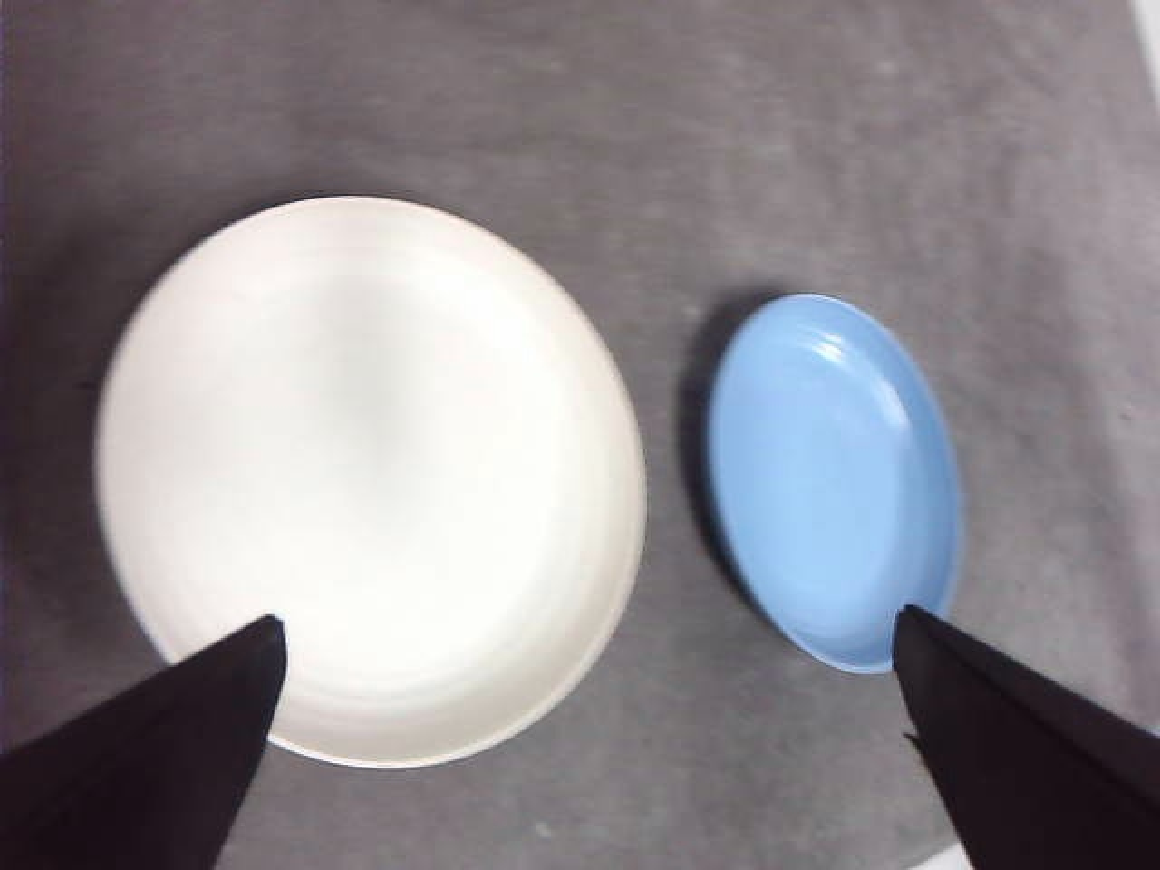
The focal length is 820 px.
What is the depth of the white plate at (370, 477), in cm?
29.7
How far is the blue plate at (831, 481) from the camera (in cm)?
42.5
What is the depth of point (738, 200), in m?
0.468
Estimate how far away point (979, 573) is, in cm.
54.1
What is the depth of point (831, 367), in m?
0.468
